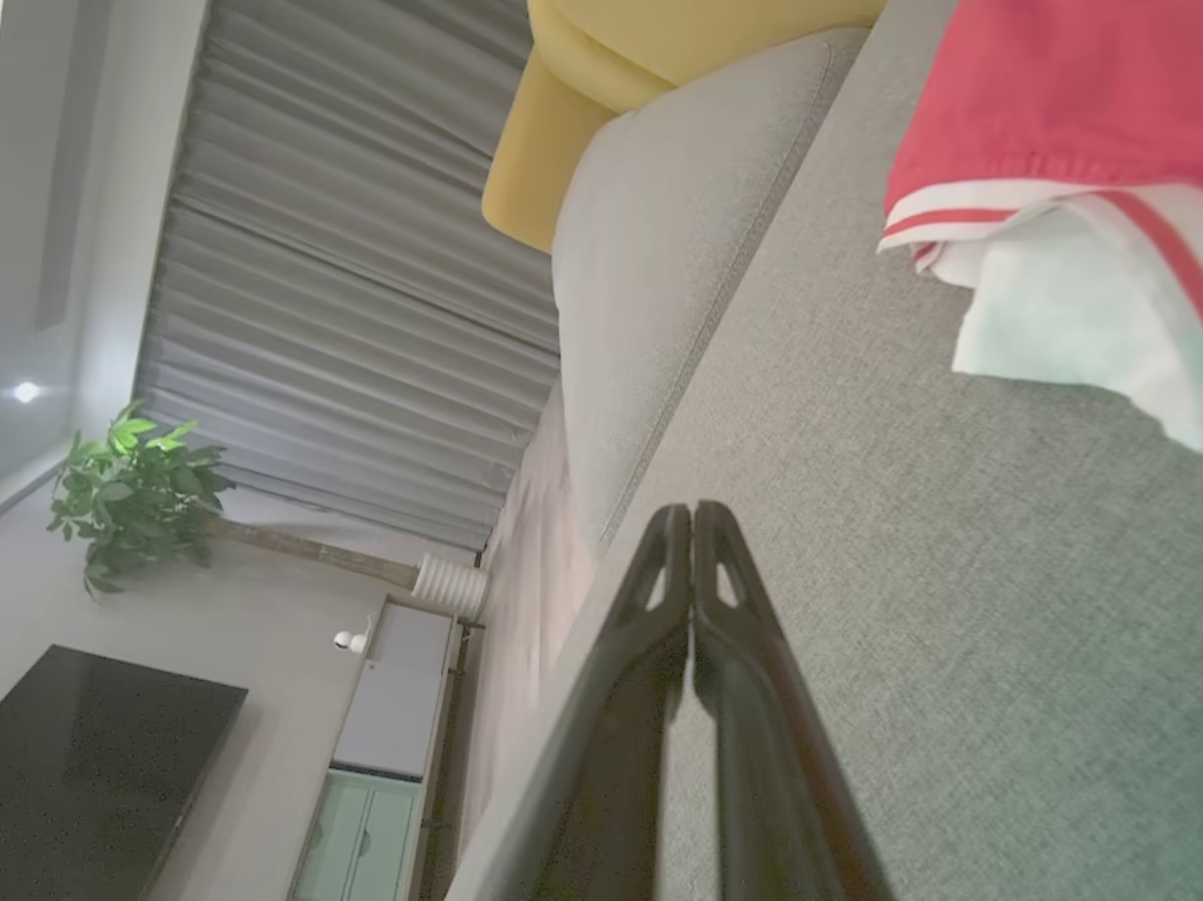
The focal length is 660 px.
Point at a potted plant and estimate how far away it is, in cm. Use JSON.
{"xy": [138, 483], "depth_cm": 282.1}
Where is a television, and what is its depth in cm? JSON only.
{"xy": [43, 818], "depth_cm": 187.6}
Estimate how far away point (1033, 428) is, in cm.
16.1
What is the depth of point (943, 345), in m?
0.198
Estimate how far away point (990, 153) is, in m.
0.149
